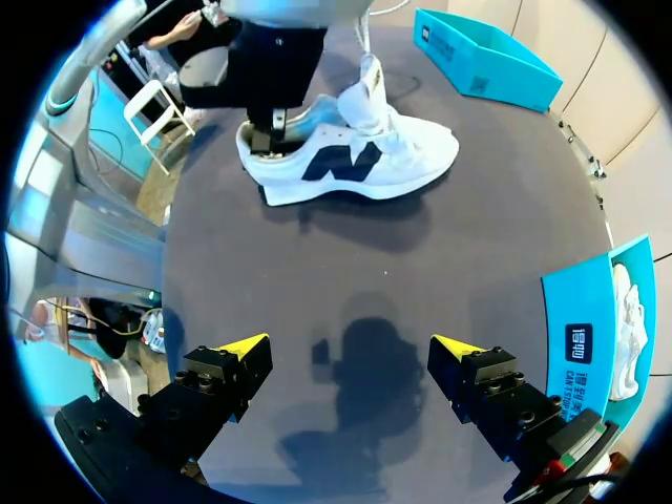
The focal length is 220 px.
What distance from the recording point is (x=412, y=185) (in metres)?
0.267

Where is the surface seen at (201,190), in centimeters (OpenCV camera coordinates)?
(-28.5, -13.0, 33.8)

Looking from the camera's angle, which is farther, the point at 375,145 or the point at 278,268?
the point at 278,268

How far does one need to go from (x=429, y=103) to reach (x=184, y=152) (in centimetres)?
211.5

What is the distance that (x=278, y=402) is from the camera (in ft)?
0.799

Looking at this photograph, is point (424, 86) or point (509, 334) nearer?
point (509, 334)

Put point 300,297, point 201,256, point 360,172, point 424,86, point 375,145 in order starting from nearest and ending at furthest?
point 375,145 → point 360,172 → point 300,297 → point 201,256 → point 424,86

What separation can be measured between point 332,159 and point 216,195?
0.235 m

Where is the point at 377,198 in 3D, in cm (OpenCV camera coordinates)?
(3.5, -7.8, 28.2)

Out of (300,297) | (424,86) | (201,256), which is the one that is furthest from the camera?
(424,86)

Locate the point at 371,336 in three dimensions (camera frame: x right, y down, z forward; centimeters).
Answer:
(2.5, 9.5, 25.7)

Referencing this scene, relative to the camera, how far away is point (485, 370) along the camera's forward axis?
0.060 meters

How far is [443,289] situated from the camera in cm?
26.2

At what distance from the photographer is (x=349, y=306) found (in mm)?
268

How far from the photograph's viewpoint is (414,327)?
0.255 metres

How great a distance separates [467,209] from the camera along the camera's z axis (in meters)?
0.283

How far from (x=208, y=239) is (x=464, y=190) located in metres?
0.413

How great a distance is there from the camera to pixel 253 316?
27.4cm

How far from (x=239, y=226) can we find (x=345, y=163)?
0.620ft

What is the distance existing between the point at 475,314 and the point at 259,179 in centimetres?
32.7

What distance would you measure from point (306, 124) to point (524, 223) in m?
0.356

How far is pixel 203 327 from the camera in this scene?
0.276m

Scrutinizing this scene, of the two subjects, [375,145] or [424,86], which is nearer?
[375,145]
